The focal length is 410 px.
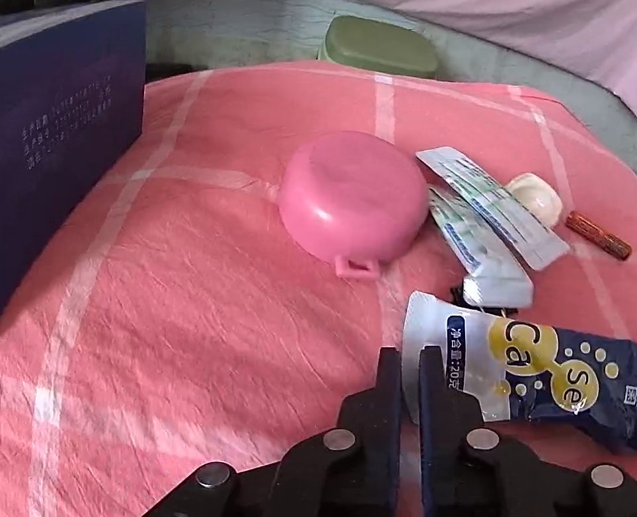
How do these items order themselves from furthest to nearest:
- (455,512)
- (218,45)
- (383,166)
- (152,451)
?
(218,45), (383,166), (152,451), (455,512)

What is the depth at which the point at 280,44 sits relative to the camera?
0.915 meters

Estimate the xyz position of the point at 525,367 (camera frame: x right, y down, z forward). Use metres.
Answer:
(0.059, 0.032, 0.103)

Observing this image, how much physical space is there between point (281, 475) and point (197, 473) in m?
0.018

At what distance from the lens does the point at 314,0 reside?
2.652ft

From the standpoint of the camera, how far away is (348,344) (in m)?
0.119

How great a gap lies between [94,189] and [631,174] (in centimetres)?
33.4

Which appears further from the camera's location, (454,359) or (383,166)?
(383,166)

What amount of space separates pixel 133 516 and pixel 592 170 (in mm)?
281

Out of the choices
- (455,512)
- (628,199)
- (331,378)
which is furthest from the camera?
(628,199)

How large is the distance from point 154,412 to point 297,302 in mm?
55

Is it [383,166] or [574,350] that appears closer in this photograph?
[574,350]

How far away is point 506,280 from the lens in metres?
0.124

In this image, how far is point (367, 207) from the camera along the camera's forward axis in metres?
0.134

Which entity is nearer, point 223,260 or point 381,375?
point 381,375

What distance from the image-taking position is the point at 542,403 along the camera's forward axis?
0.097 meters

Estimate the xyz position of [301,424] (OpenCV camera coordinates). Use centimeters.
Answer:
(-0.6, 4.3, 10.1)

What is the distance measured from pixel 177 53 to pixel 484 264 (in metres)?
1.085

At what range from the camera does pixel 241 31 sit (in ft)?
2.919

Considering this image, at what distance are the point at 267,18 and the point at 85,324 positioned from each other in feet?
3.164

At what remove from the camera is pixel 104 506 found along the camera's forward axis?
3.07 inches

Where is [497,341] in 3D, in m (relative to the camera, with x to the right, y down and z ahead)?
(0.052, 0.025, 0.110)

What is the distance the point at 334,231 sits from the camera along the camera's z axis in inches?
5.26
